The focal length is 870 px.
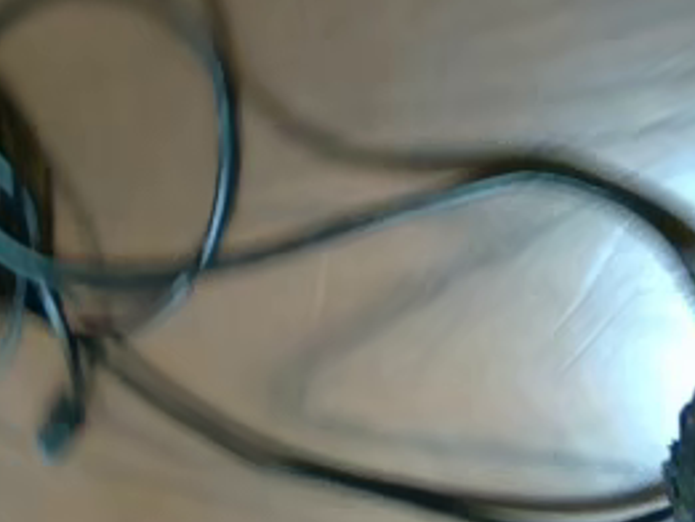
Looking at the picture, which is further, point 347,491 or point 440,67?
point 347,491

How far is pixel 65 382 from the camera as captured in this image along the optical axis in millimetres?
317

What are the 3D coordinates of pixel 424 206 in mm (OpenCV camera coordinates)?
(17, -13, 199)

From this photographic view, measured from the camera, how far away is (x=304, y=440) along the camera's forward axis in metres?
0.257

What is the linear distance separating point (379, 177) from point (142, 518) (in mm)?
189

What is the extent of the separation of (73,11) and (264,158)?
73 mm

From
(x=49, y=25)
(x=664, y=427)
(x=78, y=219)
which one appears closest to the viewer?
(x=664, y=427)

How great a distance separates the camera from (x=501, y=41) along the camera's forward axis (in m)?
0.172

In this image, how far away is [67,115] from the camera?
25.3cm

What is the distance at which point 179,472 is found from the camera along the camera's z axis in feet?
0.983

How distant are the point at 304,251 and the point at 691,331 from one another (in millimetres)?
94

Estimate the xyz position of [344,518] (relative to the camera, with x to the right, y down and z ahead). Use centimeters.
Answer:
(-0.1, 7.5, 26.2)

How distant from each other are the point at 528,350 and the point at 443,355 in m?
0.023

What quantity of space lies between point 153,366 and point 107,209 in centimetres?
5.5

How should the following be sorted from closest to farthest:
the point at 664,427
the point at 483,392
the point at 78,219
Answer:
the point at 664,427 < the point at 483,392 < the point at 78,219

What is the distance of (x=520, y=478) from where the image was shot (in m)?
0.219

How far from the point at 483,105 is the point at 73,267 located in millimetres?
163

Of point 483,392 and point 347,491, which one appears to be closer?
point 483,392

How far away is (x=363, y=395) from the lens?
23.6 centimetres

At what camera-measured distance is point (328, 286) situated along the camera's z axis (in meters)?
0.226

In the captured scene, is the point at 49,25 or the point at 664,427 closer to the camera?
the point at 664,427

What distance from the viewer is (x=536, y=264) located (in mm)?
190

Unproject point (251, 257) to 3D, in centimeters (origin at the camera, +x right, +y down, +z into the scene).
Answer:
(-2.7, -0.1, 23.7)
